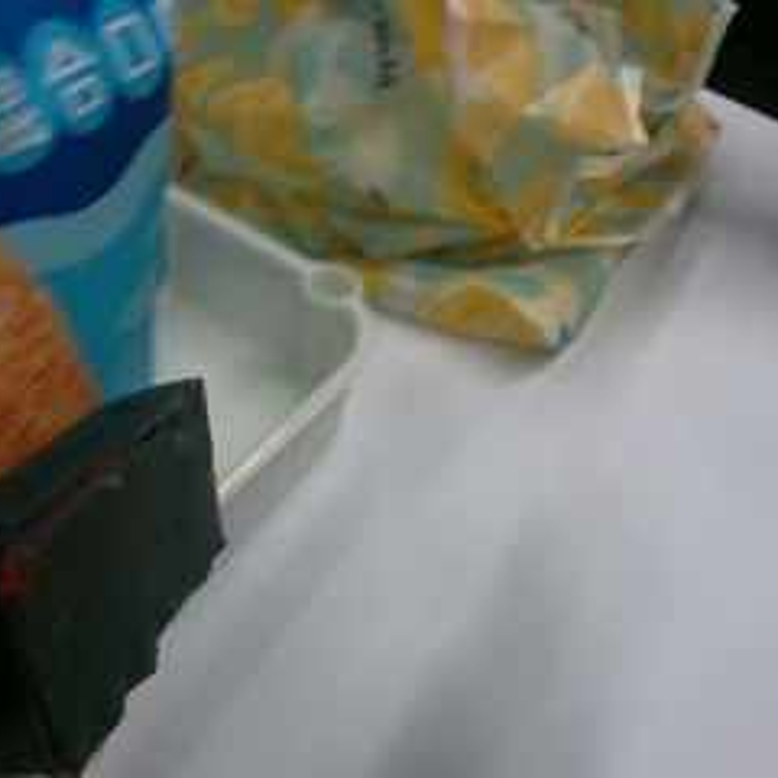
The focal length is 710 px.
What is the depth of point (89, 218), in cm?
12.2
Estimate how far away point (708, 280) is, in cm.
31.2
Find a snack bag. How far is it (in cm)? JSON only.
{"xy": [461, 141], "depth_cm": 20.6}
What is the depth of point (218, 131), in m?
0.221
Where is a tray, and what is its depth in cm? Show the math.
Position in the image: (264, 316)
Opposite edges: (243, 540), (271, 240)
Span in pixels = sqrt((271 - 243)^2 + (540 - 240)^2) = 301 px
True span ≈ 8.1 cm
Depth = focal length * true span / span in pixels = 710 * 8.1 / 301 = 19.1 cm
